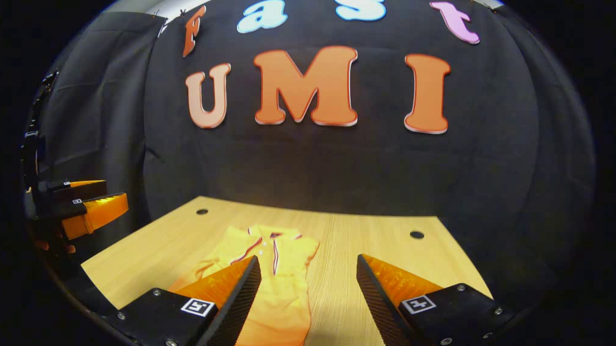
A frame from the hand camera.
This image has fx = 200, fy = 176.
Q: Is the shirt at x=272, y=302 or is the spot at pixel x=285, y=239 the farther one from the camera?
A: spot at pixel x=285, y=239
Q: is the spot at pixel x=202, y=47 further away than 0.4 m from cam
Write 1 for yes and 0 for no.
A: 1
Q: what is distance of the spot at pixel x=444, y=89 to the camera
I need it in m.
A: 0.446
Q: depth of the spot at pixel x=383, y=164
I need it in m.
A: 0.601
